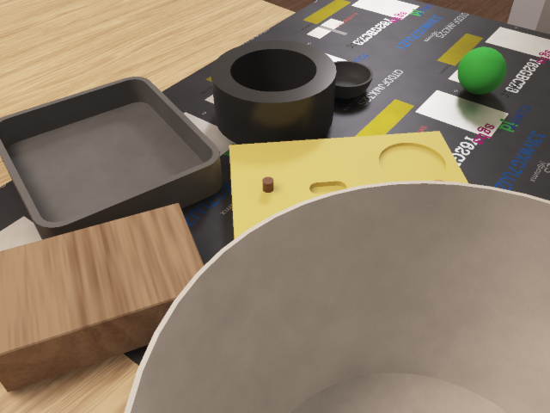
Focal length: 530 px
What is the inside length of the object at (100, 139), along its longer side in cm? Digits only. 14.9
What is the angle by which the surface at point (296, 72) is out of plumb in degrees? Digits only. 0
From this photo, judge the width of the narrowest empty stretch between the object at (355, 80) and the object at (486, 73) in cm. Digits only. 8.1
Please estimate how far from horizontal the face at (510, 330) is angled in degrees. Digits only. 75
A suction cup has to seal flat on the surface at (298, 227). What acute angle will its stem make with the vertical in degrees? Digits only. 89
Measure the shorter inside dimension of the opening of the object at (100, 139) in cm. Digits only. 13.2
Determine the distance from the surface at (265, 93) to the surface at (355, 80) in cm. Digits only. 13.8
